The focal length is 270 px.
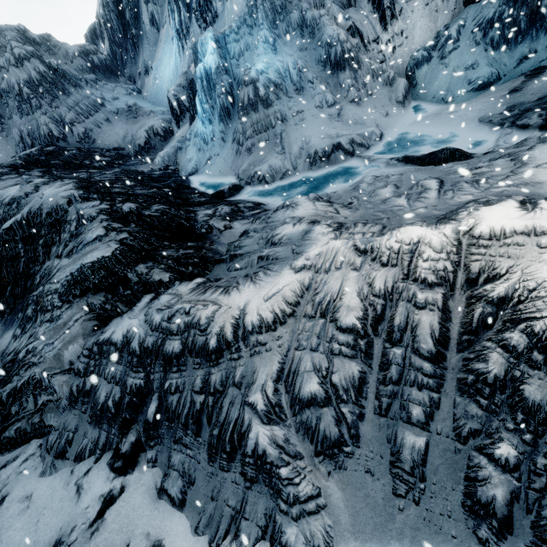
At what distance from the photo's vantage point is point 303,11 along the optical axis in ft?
33.2

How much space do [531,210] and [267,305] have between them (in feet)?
10.2

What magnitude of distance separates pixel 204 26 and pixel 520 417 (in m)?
22.6

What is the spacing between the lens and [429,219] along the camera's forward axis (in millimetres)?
4164

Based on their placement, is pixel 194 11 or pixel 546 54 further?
pixel 194 11

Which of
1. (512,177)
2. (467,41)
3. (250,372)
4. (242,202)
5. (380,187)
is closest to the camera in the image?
(250,372)

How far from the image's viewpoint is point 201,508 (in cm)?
319

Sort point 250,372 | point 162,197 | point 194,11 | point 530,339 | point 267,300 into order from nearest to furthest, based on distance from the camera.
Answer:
1. point 530,339
2. point 250,372
3. point 267,300
4. point 162,197
5. point 194,11

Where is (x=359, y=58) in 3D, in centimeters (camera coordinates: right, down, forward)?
(319, -798, 1015)

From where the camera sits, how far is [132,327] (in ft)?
14.0

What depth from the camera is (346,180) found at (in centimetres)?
809

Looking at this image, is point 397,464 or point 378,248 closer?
point 397,464

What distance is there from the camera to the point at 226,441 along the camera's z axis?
3.16 meters

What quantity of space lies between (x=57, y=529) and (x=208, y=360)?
2788 millimetres

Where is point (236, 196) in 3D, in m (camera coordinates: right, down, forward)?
(-1.28, -2.67, 9.45)

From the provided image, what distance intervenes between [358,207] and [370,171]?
2.58 metres

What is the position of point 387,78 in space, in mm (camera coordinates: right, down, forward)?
(4345, -7436, 10414)

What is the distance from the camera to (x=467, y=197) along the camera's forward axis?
4555 mm

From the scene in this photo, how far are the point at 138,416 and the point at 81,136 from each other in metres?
20.7

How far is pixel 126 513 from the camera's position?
338 centimetres

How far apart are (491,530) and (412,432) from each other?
0.79m

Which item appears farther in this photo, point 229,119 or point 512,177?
point 229,119

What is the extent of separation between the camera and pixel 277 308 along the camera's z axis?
3.65 m
